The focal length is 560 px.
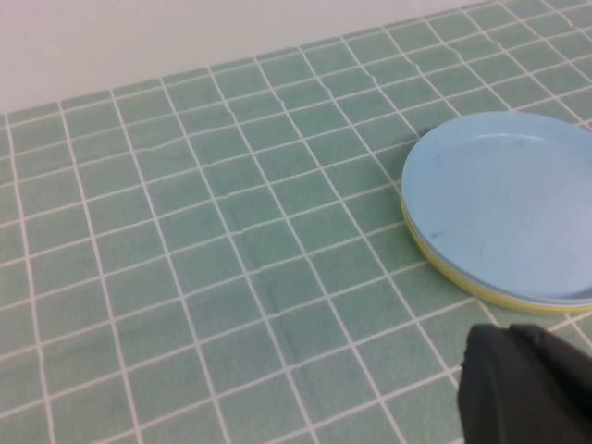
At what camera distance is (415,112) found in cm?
53.3

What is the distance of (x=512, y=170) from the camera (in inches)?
18.36

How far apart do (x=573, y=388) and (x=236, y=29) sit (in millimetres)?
543

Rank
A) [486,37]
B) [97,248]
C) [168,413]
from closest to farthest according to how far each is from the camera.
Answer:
[168,413] < [97,248] < [486,37]

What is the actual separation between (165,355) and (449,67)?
1.295 feet

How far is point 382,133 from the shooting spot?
519mm

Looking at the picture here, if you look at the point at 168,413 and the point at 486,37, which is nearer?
the point at 168,413

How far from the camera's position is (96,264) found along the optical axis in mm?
451

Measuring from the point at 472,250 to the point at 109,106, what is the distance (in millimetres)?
383

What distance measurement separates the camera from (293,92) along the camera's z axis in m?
0.570

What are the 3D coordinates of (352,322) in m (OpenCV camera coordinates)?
(0.038, 0.067, 0.396)

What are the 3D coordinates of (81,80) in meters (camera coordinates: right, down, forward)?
(-0.212, -0.145, 0.556)

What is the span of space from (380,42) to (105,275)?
0.378 metres

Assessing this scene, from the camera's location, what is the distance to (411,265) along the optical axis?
418mm

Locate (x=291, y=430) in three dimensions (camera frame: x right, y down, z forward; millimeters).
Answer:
(-4, 125, 349)

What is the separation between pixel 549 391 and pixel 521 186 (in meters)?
0.400

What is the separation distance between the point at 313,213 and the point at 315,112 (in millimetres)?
129

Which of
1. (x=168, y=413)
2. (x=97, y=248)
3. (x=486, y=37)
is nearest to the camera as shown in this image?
(x=168, y=413)

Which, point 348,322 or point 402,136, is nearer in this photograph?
point 348,322

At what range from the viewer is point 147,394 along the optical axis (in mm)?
372

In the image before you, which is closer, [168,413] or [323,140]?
[168,413]

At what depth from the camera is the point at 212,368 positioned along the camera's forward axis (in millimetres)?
381

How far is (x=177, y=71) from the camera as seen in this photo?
58.7 cm
